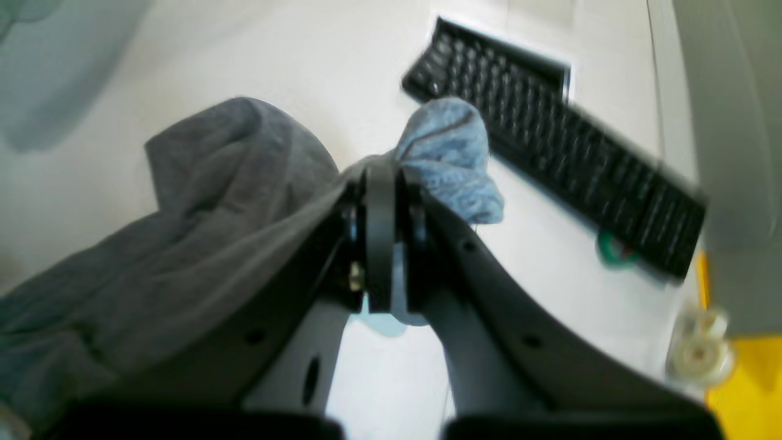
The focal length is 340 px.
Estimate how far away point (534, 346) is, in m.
0.057
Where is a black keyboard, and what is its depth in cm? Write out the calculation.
Pixel: (549, 147)
Edges: (429, 46), (698, 236)
Span in the image = √((698 − 429)² + (236 − 46)²) = 329 px
True span ≈ 44.6 cm
Depth = focal length × true span / span in the image = 340 × 44.6 / 329 = 46.1 cm
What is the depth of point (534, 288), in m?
0.395
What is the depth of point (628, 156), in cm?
45.9
